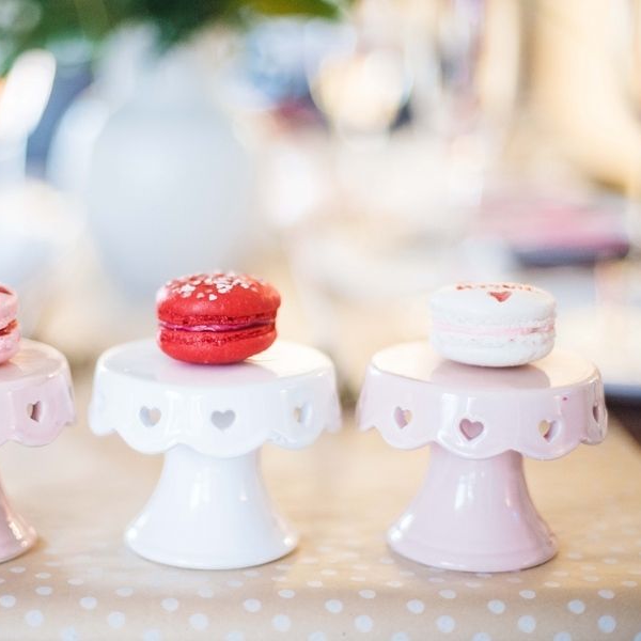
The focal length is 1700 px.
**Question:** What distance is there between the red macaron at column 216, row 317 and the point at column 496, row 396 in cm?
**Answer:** 10.6 centimeters

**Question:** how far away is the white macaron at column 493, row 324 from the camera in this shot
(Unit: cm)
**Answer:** 62.0 centimeters

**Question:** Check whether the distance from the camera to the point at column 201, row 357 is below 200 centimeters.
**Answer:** yep

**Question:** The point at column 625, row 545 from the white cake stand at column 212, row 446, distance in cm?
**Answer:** 16.3 centimeters

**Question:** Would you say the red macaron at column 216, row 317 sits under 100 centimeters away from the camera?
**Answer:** yep

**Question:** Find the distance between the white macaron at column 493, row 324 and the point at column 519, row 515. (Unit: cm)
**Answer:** 7.4 centimeters

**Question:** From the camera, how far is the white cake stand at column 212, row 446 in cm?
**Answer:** 61.0 centimeters

